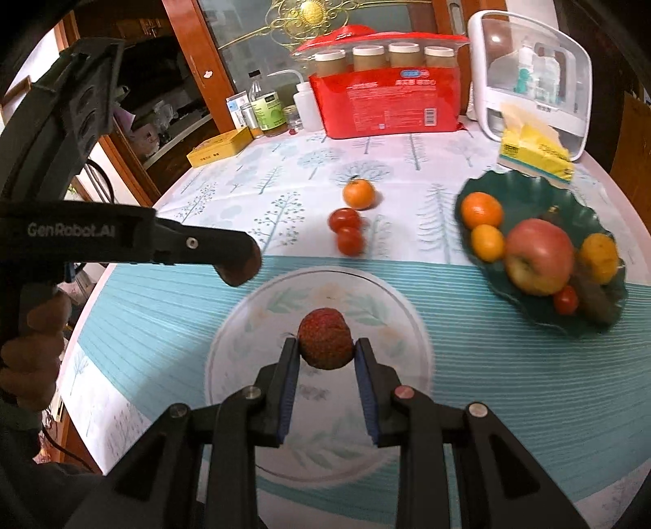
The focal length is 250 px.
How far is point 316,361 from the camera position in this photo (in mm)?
116

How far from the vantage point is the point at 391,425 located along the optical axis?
6.5 cm

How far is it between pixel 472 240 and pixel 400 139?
1.012ft

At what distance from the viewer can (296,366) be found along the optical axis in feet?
0.346

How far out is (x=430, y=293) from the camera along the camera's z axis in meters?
0.207

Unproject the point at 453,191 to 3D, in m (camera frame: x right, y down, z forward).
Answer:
(0.167, -0.118, 0.283)

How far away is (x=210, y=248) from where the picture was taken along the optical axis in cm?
10.9

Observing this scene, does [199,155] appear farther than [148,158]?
No

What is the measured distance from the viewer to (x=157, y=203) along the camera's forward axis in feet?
1.753

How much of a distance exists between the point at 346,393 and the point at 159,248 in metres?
0.158

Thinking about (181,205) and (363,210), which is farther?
(181,205)

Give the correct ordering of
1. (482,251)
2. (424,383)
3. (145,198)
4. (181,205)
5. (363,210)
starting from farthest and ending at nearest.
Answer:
(145,198) > (181,205) > (363,210) > (482,251) > (424,383)

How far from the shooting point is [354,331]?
0.670 feet

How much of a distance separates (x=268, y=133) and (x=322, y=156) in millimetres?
265

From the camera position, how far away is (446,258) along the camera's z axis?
0.225 m

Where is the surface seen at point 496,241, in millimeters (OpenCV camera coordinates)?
(150, -34, 181)

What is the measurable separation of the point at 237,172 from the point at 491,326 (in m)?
0.522

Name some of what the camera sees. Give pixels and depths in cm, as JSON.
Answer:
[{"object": "big red-yellow apple", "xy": [539, 260], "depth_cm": 13.7}, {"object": "dark green scalloped dish", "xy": [525, 179], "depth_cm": 23.6}, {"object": "bumpy red lychee-like fruit", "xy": [324, 338], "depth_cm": 11.3}]
